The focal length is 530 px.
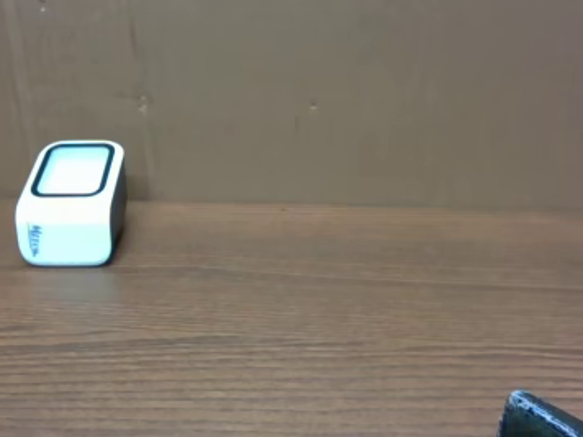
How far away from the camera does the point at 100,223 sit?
47.3 cm

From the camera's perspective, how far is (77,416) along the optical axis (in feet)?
1.064

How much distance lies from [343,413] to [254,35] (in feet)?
1.295

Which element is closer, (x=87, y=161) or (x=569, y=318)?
(x=569, y=318)

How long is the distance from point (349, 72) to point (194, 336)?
33.3 cm

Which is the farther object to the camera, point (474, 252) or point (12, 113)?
point (12, 113)

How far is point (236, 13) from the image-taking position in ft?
1.818

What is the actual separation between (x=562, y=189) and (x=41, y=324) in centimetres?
56.5

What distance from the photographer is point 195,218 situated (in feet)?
1.944

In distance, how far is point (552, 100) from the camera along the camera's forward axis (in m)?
0.591

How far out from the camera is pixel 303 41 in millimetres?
566

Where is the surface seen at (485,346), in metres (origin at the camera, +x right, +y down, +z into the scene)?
(0.143, 0.095, 0.409)

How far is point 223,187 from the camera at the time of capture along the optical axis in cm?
63.4

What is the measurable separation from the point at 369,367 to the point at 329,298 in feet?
0.288

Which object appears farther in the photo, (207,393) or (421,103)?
(421,103)

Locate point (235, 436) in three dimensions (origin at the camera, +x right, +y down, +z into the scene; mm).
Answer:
(-35, 132, 317)

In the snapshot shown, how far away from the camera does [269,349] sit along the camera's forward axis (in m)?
0.393

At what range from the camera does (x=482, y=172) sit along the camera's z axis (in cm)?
62.5

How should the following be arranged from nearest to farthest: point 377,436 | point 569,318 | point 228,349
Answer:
point 377,436
point 228,349
point 569,318

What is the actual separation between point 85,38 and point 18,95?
0.109m

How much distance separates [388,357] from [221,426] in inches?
5.28

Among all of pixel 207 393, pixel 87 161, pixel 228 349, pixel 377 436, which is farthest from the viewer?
pixel 87 161

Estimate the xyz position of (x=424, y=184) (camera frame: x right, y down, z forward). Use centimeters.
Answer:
(15.2, -3.9, 63.1)
